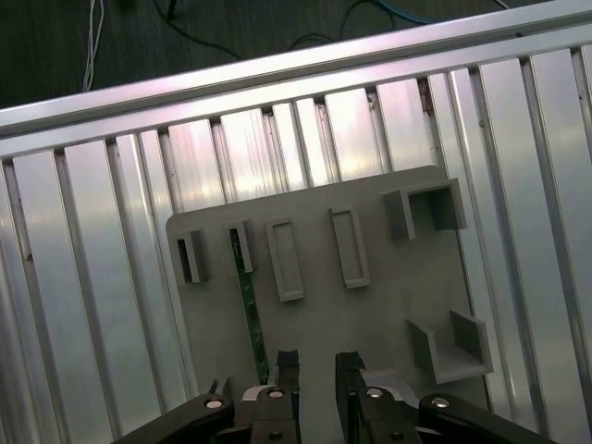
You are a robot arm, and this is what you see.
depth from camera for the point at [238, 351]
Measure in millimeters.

267 mm

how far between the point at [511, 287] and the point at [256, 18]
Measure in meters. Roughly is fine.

1.11 m

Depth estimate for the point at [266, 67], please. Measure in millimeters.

273 mm

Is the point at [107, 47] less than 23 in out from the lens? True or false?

false

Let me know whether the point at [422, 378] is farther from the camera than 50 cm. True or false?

false

